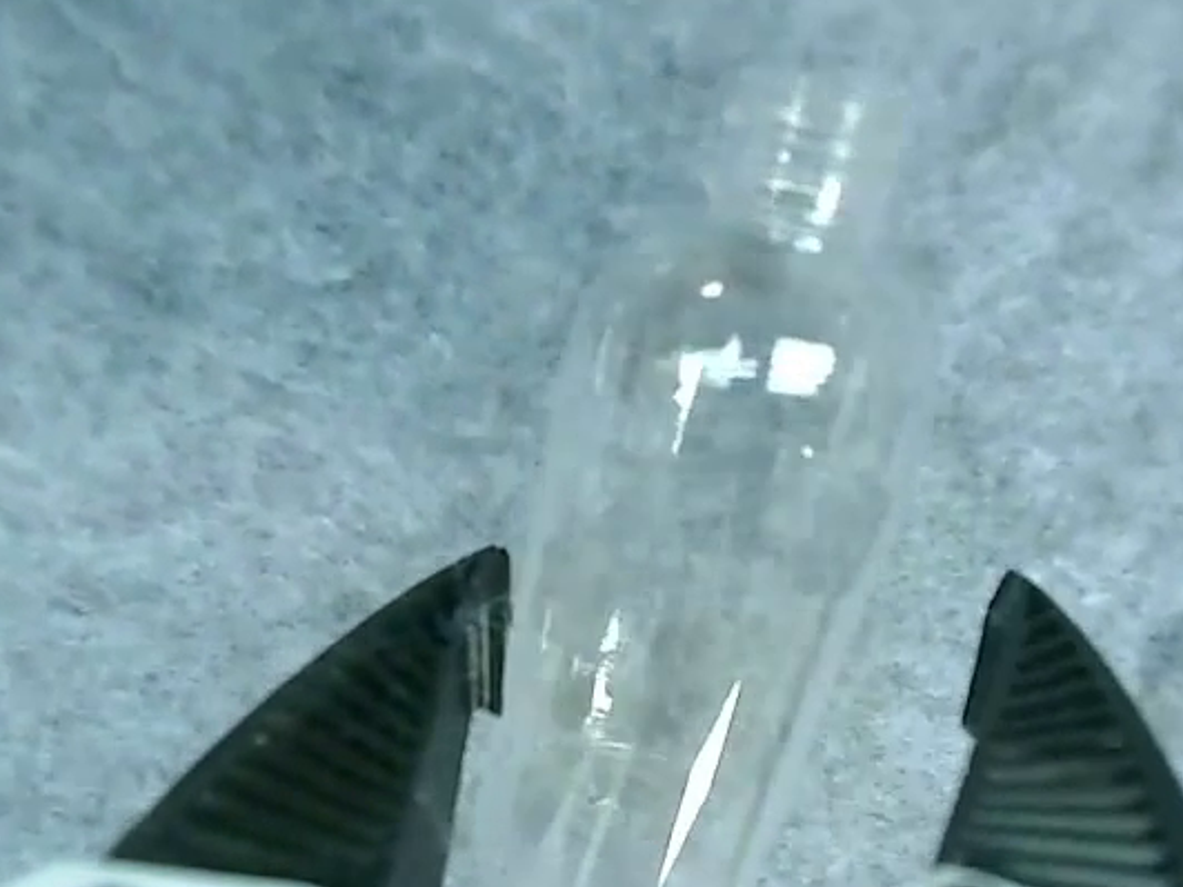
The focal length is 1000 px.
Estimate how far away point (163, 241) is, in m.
0.131
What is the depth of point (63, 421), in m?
0.143
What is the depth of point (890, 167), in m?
0.122
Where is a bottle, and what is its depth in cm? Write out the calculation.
Position in the image: (739, 394)
Edge pixels: (540, 475), (878, 552)
Apparent size = sqrt((878 - 540)^2 + (552 - 475)^2) = 347 px
Real size ≈ 5.0 cm
Depth = focal length * real size / apparent size = 1000 * 5.0 / 347 = 14.4 cm
